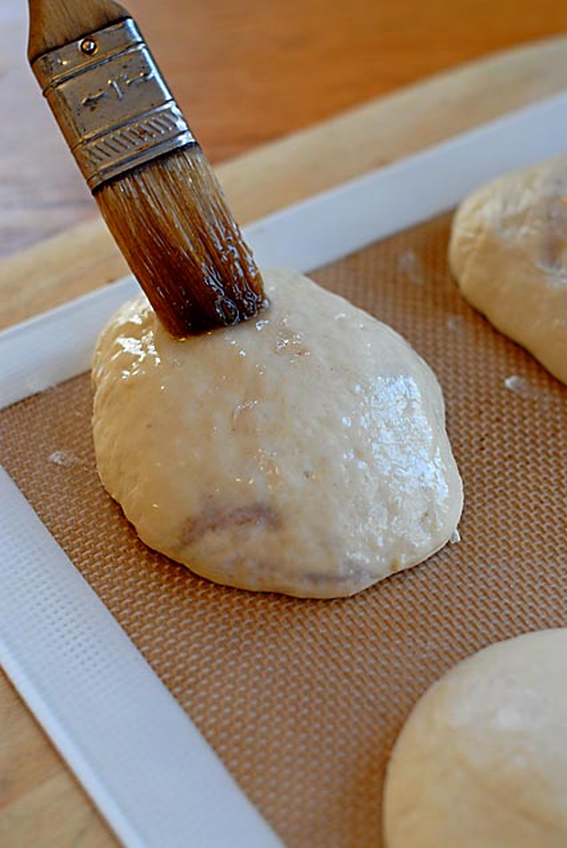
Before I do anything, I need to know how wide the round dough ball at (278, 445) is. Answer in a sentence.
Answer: I'd estimate 9.2 centimeters.
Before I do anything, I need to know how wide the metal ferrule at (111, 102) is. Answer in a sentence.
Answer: I'd estimate 2.6 centimeters.
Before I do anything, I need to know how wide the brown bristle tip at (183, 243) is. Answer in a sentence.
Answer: I'd estimate 2.7 centimeters.
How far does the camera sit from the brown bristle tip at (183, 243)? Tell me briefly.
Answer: Depth: 35.7 centimeters.
